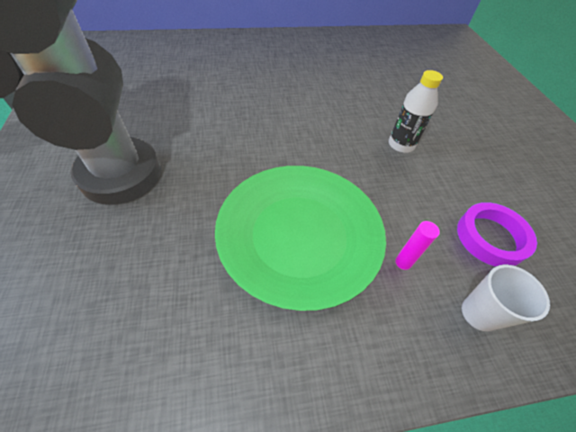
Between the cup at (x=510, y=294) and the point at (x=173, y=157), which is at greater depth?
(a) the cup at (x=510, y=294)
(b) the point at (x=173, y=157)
(b)
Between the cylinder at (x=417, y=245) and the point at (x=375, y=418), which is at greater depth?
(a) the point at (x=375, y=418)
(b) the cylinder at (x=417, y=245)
(b)
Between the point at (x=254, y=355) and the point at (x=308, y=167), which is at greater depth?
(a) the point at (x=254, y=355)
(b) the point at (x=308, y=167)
(b)
